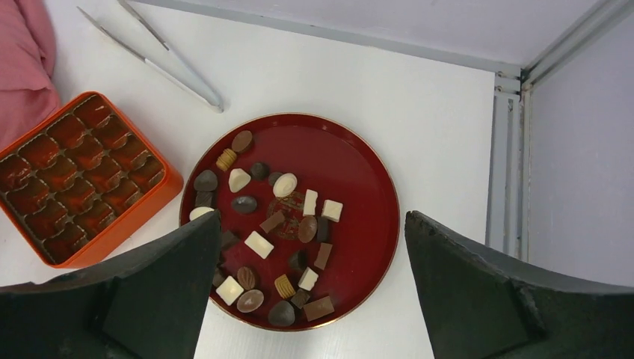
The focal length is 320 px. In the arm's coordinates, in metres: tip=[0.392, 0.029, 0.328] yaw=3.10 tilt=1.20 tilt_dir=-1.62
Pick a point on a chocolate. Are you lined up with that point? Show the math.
Chocolate: at (306, 231)
Spot straight below the gripper: (307, 260)
Offset right in the picture ≈ -0.001 m
Offset up in the picture ≈ 0.039 m
Picture right, in the arm's axes = (cos(yaw), sin(yaw)) = (cos(3.10), sin(3.10)) = (-0.999, 0.042)
Picture up, in the arm's axes = (-sin(yaw), cos(yaw)) = (-0.042, -0.999)
Move = offset right × picture right + offset up × picture up = -0.001 × (-0.999, 0.042) + 0.039 × (-0.042, -0.999) = (-0.001, -0.039) m
Target = tip + move = (0.392, 0.029) + (-0.001, -0.039) = (0.391, -0.010) m
Distance to move = √((-0.001)² + (-0.039)²) = 0.039 m
Lined up (within 0.02 m)? 0.039 ≥ 0.02, so no
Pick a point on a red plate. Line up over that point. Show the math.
Red plate: at (306, 146)
Spot straight below the gripper: (307, 260)
Offset right in the picture ≈ -0.002 m
Offset up in the picture ≈ 0.170 m
Picture right, in the arm's axes = (cos(yaw), sin(yaw)) = (cos(3.10), sin(3.10)) = (-0.999, 0.042)
Picture up, in the arm's axes = (-sin(yaw), cos(yaw)) = (-0.042, -0.999)
Move = offset right × picture right + offset up × picture up = -0.002 × (-0.999, 0.042) + 0.170 × (-0.042, -0.999) = (-0.005, -0.170) m
Target = tip + move = (0.392, 0.029) + (-0.005, -0.170) = (0.387, -0.141) m
Distance to move = √((-0.005)² + (-0.170)²) = 0.170 m
Lined up to begin with (within 0.02 m)? 0.170 ≥ 0.02, so no
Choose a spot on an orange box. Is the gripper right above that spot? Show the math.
Orange box: at (89, 179)
Spot straight below the gripper: (307, 260)
Offset right in the picture ≈ -0.296 m
Offset up in the picture ≈ 0.102 m
Picture right, in the arm's axes = (cos(yaw), sin(yaw)) = (cos(3.10), sin(3.10)) = (-0.999, 0.042)
Picture up, in the arm's axes = (-sin(yaw), cos(yaw)) = (-0.042, -0.999)
Move = offset right × picture right + offset up × picture up = -0.296 × (-0.999, 0.042) + 0.102 × (-0.042, -0.999) = (0.291, -0.114) m
Target = tip + move = (0.392, 0.029) + (0.291, -0.114) = (0.683, -0.085) m
Distance to move = √(0.291² + (-0.114)²) = 0.313 m
Lined up (within 0.02 m)? 0.313 ≥ 0.02, so no
